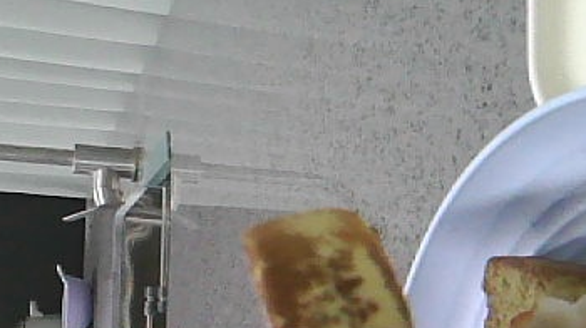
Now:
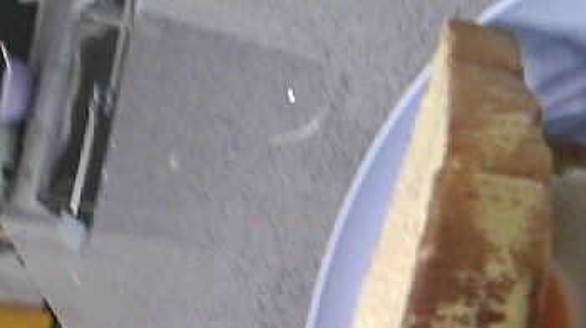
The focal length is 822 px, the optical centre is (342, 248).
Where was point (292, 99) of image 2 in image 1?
hidden
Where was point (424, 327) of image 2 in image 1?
moved
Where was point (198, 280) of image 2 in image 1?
out of view
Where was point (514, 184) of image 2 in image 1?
moved
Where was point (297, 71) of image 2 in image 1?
hidden
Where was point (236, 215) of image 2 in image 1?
out of view
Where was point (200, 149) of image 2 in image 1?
out of view
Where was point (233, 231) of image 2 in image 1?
out of view
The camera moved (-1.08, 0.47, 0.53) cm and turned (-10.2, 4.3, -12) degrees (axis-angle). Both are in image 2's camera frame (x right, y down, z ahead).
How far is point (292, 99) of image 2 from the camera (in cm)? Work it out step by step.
Same point in image 1: hidden, so can't triangulate
Depth ≈ 42.0 cm
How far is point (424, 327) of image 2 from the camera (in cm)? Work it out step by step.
Same point in image 1: it moved, so can't triangulate
Depth ≈ 11.3 cm
